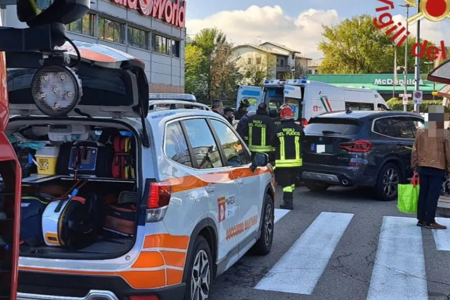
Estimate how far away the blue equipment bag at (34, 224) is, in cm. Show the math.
Endpoints: (33, 197), (30, 246)
Physical size ≈ 37.7 cm
Size in the image = sqrt((33 - 30)^2 + (246 - 197)^2) = 49 px
Focal length ≈ 530 px
Distance from the camera = focal length * physical size / size in the image = 530 * 37.7 / 49 = 407.8 cm
